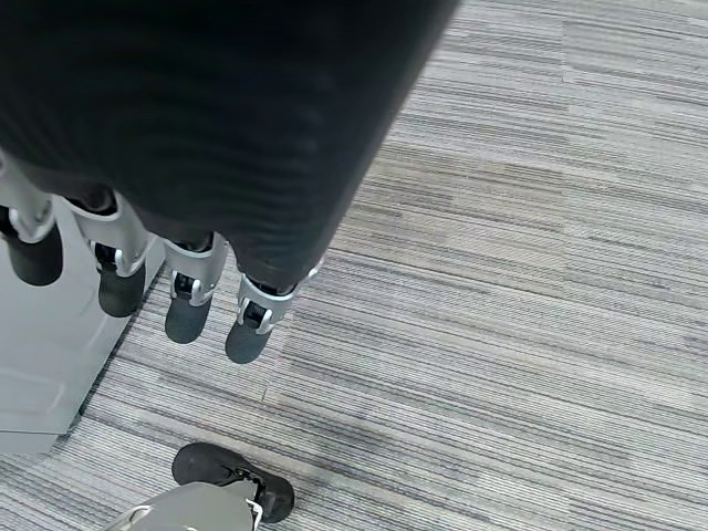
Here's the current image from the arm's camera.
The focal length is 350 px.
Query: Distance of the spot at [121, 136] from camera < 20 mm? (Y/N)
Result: N
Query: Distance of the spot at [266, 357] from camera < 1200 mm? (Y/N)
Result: Y
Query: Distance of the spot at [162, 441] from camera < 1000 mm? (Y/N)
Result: Y
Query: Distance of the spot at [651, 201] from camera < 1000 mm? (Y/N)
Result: Y
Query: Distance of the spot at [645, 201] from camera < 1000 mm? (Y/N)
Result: Y
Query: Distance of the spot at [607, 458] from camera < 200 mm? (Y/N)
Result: N
